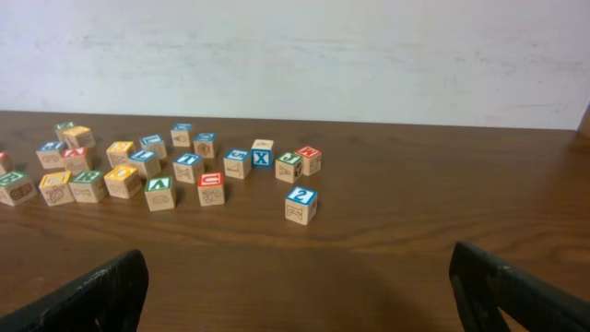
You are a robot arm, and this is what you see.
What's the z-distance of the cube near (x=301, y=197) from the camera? The cube near (x=301, y=197) sits 347 mm from the camera.
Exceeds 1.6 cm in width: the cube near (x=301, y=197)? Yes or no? Yes
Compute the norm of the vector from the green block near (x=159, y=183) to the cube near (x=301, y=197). The actual distance between the green block near (x=159, y=183) and the cube near (x=301, y=197) is close to 176 mm.
